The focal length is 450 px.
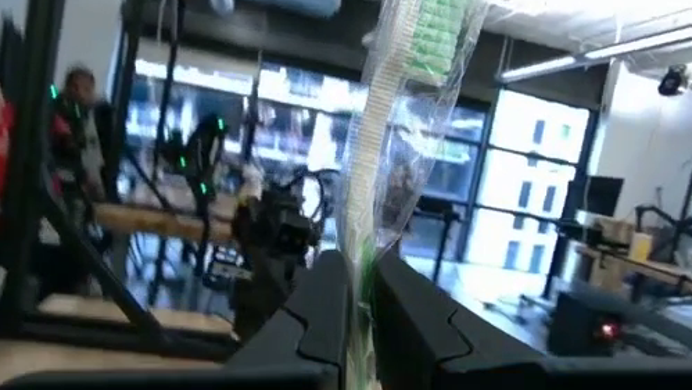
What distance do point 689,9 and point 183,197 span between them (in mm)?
4056

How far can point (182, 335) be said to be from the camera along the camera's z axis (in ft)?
2.333

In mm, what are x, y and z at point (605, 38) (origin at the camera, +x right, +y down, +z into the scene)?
(2424, -1468, 4351)

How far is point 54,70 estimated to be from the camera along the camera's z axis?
624 millimetres

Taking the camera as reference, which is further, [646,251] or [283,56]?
[283,56]

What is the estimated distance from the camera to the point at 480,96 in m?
4.975

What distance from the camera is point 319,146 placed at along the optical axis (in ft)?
15.333

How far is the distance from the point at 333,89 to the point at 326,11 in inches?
29.17

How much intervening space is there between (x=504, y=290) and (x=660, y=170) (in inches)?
89.27

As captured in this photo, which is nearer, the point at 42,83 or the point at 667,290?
the point at 42,83

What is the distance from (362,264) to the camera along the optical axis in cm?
9.9

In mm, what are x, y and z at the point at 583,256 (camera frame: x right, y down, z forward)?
(1882, 486, 3688)

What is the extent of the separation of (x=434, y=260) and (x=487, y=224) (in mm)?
813

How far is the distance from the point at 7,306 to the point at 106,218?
1027mm

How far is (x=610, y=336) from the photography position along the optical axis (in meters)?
3.017

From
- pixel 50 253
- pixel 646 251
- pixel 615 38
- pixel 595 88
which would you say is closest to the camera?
pixel 50 253

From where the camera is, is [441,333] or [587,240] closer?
[441,333]

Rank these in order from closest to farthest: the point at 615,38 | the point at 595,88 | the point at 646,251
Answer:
the point at 646,251
the point at 615,38
the point at 595,88

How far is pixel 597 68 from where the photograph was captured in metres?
5.111

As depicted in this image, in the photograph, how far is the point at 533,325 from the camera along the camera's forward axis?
3729 millimetres

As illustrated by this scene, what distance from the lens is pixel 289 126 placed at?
460.9 centimetres

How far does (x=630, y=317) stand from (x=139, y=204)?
3.028 metres

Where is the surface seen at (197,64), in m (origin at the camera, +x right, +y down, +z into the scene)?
(-1.473, -1.291, 4.419)
